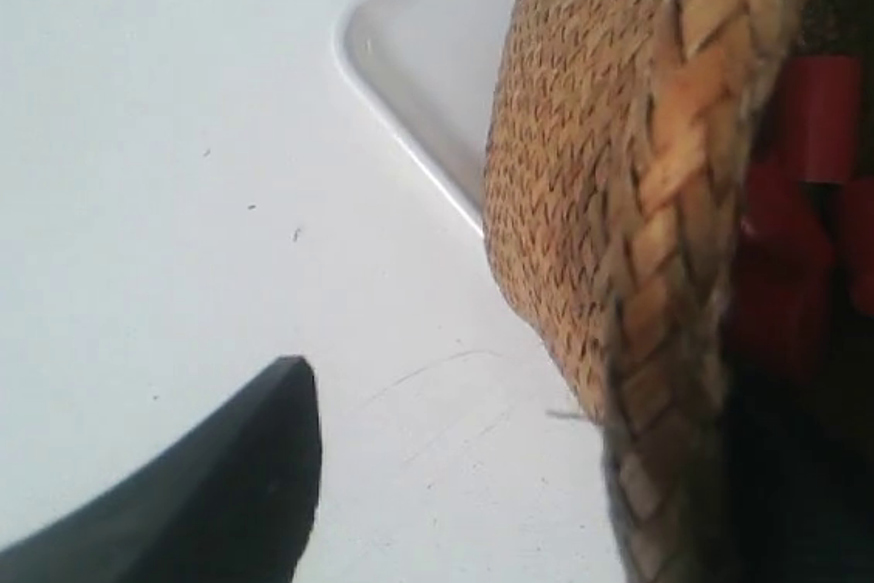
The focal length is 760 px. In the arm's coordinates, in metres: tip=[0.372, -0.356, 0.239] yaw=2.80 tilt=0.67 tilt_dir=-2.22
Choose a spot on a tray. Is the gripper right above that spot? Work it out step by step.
Tray: at (418, 53)
Where the gripper would land: (376, 417)
Error right in the image ≈ 0.012 m
Error up in the image ≈ 0.170 m
Image right, in the arm's axes = (cos(yaw), sin(yaw)) = (cos(2.80), sin(2.80)) = (-0.942, 0.335)
Image up, in the arm's axes = (-sin(yaw), cos(yaw)) = (-0.335, -0.942)
Move = error right * image right + error up * image up = 0.012 * (-0.942, 0.335) + 0.170 * (-0.335, -0.942) = (-0.068, -0.156) m
New position = tip + move = (0.372, -0.356) + (-0.068, -0.156) = (0.304, -0.512) m
Length of the move = sqrt((-0.068)^2 + (-0.156)^2) = 0.170 m
Lined up (within 0.02 m)? 0.170 >= 0.02, so no
